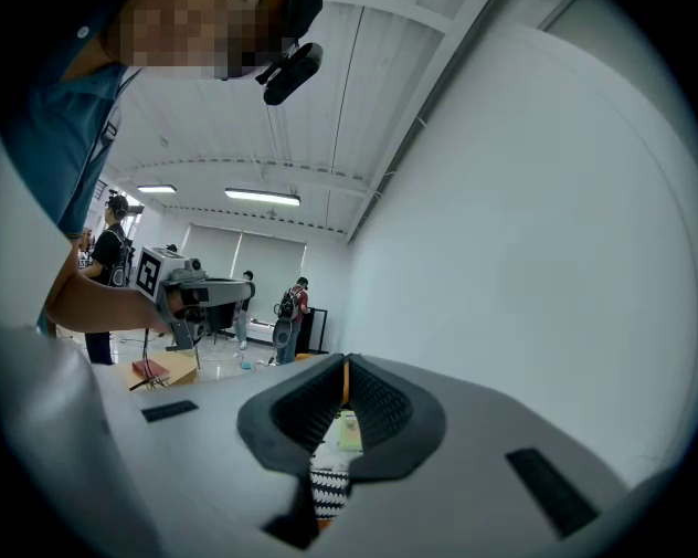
| nearer of point column 414, row 269 and point column 369, row 162 | point column 414, row 269 |
| sensor-to-point column 242, row 256 distance (metres) | 3.51 |
| farther of point column 336, row 129 and point column 245, row 156 | point column 245, row 156 |
| viewer distance to point column 437, row 140 (metres) | 0.79 |
